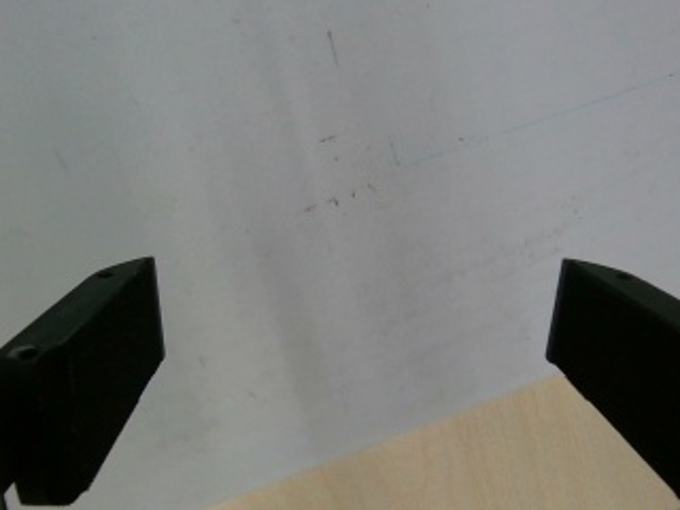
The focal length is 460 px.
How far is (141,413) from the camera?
200 millimetres

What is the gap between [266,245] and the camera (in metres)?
0.204

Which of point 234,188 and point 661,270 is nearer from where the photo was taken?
point 234,188

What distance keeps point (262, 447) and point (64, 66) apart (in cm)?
18.6

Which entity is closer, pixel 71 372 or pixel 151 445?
pixel 71 372

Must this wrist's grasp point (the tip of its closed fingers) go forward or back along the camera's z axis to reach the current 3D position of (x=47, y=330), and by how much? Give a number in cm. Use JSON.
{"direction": "back", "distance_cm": 4.7}

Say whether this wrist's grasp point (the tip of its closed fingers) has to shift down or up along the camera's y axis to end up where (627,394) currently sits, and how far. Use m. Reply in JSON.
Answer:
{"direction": "down", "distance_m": 0.017}

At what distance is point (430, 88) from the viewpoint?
0.691ft

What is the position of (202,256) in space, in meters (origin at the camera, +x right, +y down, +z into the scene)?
(-0.060, 0.000, 0.199)

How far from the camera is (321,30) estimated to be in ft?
0.655

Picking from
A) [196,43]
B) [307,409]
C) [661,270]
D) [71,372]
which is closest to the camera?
[71,372]

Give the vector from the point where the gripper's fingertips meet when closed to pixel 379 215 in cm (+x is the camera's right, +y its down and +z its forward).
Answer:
(1.6, -2.4, 9.9)

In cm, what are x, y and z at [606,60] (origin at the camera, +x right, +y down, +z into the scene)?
(12.6, -9.2, 22.5)

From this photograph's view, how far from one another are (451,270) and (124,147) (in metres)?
0.156

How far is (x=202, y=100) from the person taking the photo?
7.60 inches

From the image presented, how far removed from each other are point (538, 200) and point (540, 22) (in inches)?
3.23

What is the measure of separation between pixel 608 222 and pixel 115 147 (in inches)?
9.11

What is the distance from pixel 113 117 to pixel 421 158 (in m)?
0.135

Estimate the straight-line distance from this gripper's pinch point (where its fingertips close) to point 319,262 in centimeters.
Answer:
9.7

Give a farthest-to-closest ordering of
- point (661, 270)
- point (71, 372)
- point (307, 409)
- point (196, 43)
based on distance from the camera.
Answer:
1. point (661, 270)
2. point (307, 409)
3. point (196, 43)
4. point (71, 372)

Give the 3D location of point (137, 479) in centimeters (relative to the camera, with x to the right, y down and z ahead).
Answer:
(-9.2, 10.1, 20.2)

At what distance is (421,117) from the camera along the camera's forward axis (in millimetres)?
211

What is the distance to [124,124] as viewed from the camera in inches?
7.40

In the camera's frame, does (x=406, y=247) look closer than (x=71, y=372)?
No

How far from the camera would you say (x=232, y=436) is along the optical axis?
0.684 ft

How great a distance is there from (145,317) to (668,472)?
0.307 feet

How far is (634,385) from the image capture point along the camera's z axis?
0.080m
